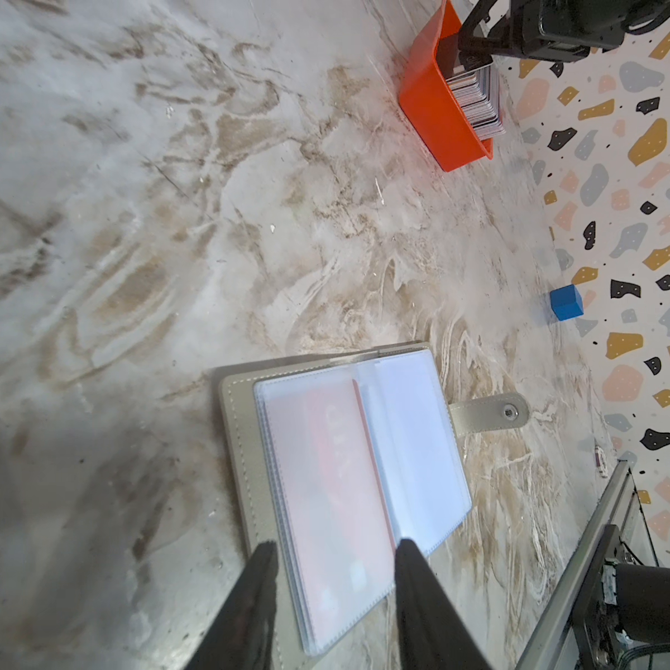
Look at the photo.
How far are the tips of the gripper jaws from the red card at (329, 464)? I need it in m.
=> It's 0.07 m.
